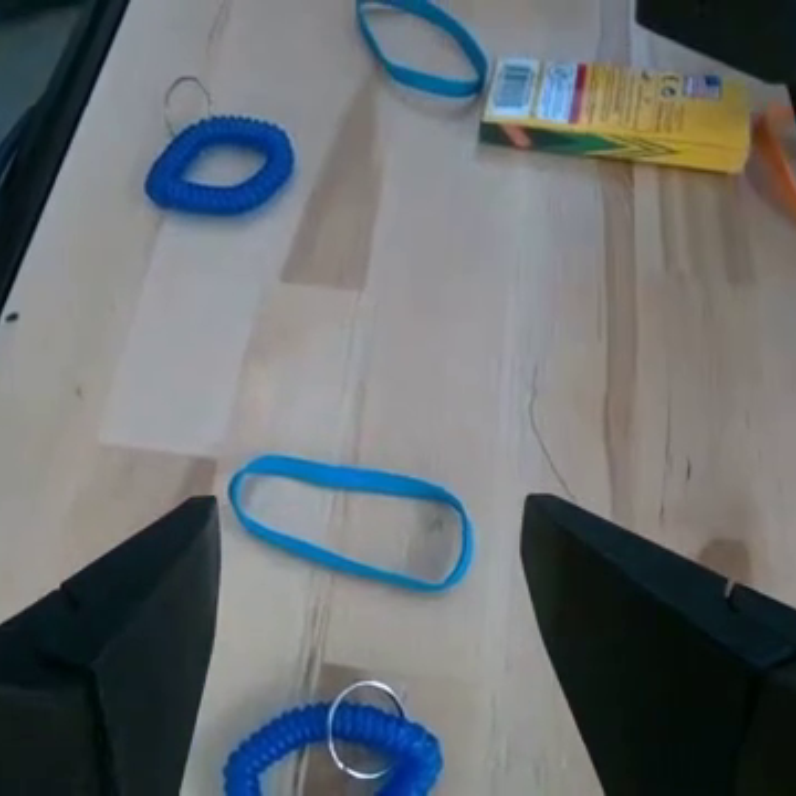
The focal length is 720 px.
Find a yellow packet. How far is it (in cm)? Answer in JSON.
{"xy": [618, 116], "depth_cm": 26.6}
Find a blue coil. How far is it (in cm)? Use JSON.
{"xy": [337, 750], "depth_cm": 19.3}
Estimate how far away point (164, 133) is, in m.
0.30
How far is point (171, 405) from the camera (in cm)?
24.5
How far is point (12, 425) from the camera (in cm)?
24.7
